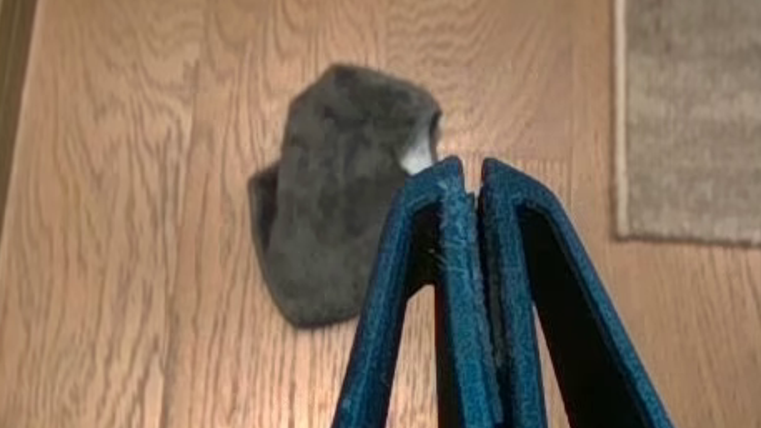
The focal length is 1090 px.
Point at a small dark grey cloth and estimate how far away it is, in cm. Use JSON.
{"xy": [358, 134], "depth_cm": 69.3}
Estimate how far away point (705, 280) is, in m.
0.715
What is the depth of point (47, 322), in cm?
70.1
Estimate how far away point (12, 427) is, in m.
0.685
